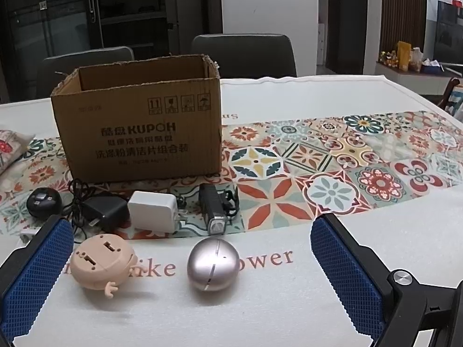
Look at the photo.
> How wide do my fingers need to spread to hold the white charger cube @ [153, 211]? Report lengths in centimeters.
5.8 cm.
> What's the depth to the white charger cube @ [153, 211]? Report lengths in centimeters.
31.9 cm.
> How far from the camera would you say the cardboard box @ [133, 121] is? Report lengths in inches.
14.8 in.
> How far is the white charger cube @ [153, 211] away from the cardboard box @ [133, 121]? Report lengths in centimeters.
12.5 cm.
